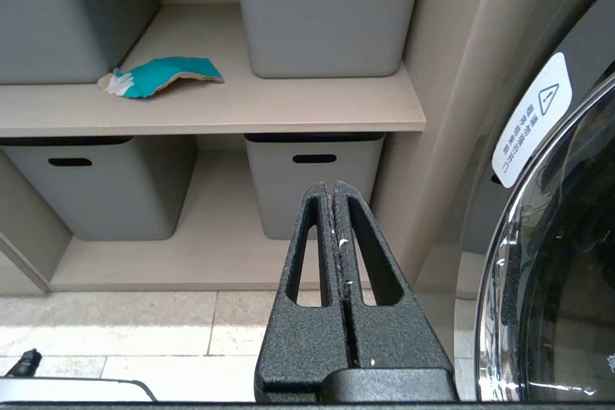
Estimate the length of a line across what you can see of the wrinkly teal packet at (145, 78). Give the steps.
Physical size ≈ 17.0 cm
Edge pixels: (104, 88), (213, 64)
Size in the image = √((213 - 104)² + (88 - 64)²) = 112 px
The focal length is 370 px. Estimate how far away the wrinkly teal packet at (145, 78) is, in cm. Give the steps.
Depth = focal length · physical size / size in the image = 370 · 17.0 / 112 = 56.2 cm
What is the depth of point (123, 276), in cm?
81.5
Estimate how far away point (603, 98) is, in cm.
19.9
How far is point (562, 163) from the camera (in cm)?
23.4
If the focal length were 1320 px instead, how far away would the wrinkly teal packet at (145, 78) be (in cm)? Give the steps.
Depth = focal length · physical size / size in the image = 1320 · 17.0 / 112 = 200.4 cm
